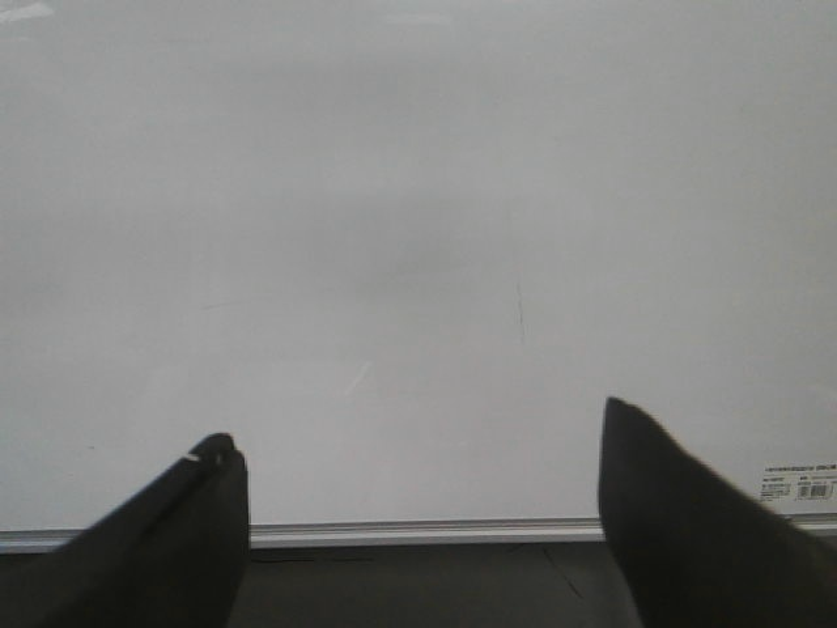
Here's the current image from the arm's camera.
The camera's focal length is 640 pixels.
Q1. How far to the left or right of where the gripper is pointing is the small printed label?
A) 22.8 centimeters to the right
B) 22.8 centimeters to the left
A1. A

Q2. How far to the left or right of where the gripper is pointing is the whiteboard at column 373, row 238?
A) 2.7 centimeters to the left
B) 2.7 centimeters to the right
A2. A

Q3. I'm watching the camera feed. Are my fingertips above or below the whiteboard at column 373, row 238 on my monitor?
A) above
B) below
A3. B

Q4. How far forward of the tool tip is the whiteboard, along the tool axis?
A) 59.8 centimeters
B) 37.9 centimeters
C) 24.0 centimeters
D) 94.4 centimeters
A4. C

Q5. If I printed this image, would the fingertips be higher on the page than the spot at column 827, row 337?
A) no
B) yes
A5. A

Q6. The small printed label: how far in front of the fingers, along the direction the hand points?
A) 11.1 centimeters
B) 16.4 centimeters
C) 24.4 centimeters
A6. C

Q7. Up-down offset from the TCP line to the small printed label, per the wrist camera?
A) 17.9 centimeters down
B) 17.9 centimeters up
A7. A

